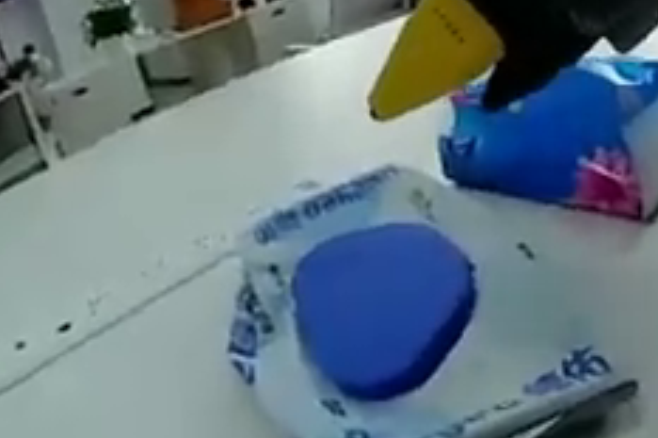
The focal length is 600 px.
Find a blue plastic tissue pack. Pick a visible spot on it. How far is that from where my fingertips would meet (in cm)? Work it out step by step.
Where the fingertips would meet: pixel (398, 435), depth: about 12.4 cm
Blue plastic tissue pack: pixel (408, 337), depth: about 22.3 cm
Ahead = object depth - fingertip depth = 22.3 - 12.4 = 9.9 cm
Right of the fingertips: about 0.2 cm
Down from the fingertips: about 0.0 cm
Straight-line distance = sqrt(ahead^2 + right^2 + down^2) = sqrt(9.9^2 + 0.2^2 + 0.0^2) = 9.9 cm
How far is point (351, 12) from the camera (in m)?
2.324
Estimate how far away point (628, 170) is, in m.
0.278
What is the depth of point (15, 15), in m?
4.033
